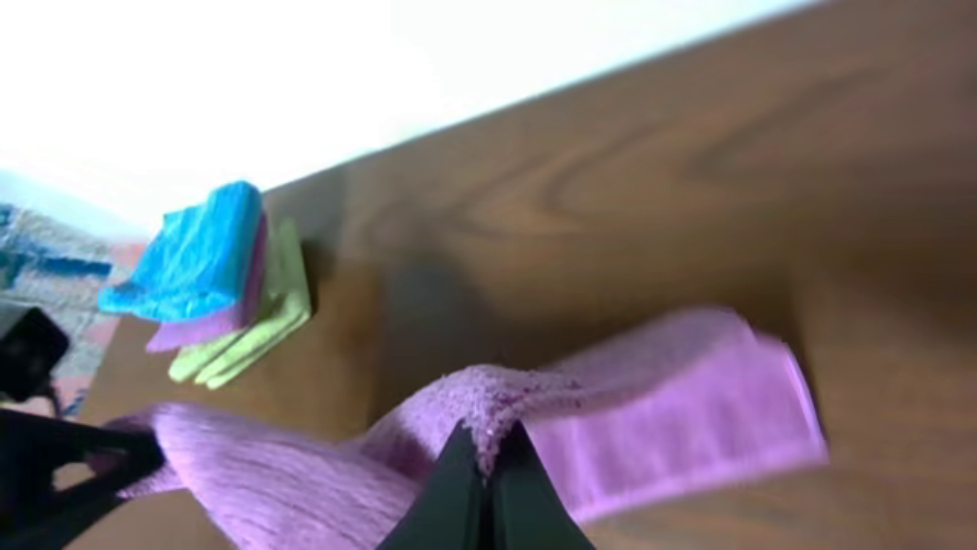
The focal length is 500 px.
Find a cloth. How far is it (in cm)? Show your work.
Location: (185, 284)
Edge pixels: (151, 318), (257, 192)
Span in pixels = sqrt((257 - 151)**2 + (318 - 192)**2) = 165 px
True span ~ 15.8 cm
Depth = focal length * true span / span in pixels = 500 * 15.8 / 165 = 47.9 cm
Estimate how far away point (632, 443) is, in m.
0.251
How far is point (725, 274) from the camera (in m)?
0.268
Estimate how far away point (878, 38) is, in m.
0.269
